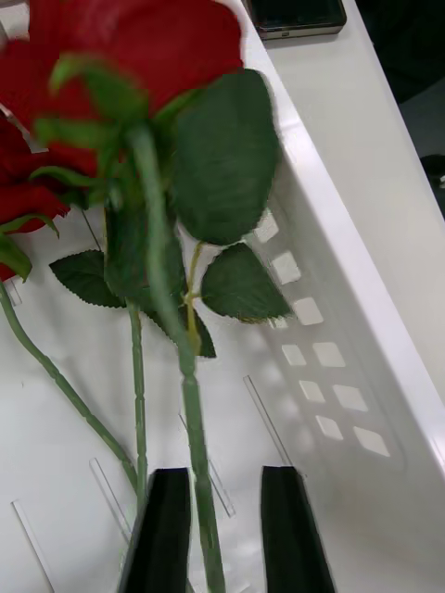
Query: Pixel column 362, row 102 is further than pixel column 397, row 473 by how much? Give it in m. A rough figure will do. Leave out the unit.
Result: 0.11
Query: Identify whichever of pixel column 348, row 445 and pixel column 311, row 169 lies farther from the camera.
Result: pixel column 348, row 445
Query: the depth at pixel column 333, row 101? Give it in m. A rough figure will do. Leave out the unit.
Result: 0.29
